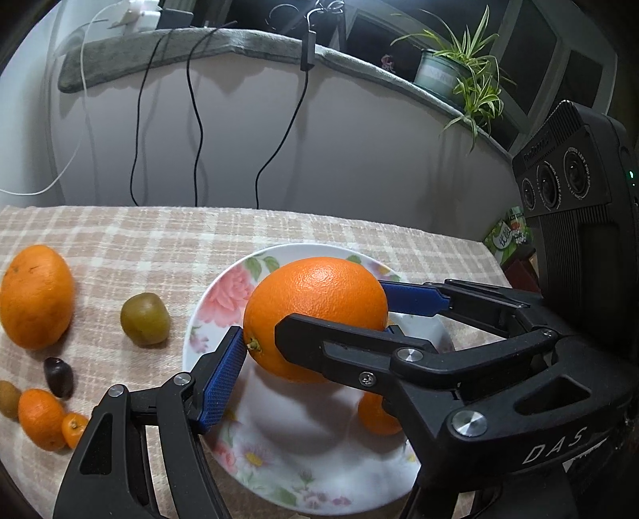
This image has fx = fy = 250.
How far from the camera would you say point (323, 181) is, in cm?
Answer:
44.2 centimeters
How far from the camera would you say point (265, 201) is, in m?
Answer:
0.447 meters
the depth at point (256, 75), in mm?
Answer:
268 millimeters
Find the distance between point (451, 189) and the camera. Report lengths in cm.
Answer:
51.4 centimeters
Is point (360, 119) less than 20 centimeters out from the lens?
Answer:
nope
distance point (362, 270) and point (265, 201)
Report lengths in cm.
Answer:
37.0 centimeters
